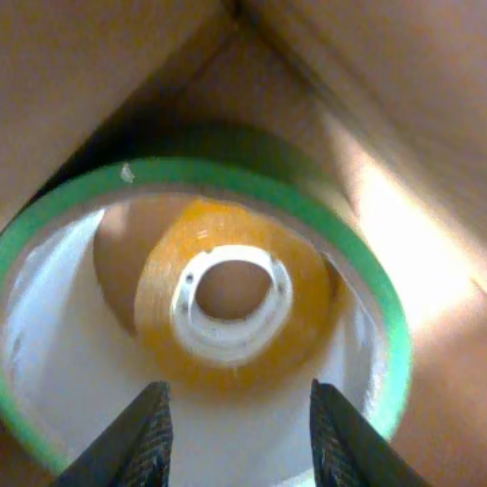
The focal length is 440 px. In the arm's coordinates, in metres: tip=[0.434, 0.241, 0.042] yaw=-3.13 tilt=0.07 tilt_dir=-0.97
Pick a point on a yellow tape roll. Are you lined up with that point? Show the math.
Yellow tape roll: at (211, 225)
Where the gripper would land: (248, 298)
Offset right in the picture: about -0.011 m
Offset up in the picture: about 0.024 m
Picture right, in the arm's axes = (cos(yaw), sin(yaw)) = (cos(-3.13), sin(-3.13)) = (-1.000, -0.012)
Picture up, in the arm's axes = (-sin(yaw), cos(yaw)) = (0.012, -1.000)
Move = offset right * picture right + offset up * picture up = -0.011 * (-1.000, -0.012) + 0.024 * (0.012, -1.000) = (0.011, -0.024) m
Target = tip + move = (0.434, 0.241) + (0.011, -0.024) = (0.445, 0.217) m
Distance to move = sqrt(0.011^2 + (-0.024)^2) = 0.026 m
Lined up (within 0.02 m)? 0.026 >= 0.02, so no
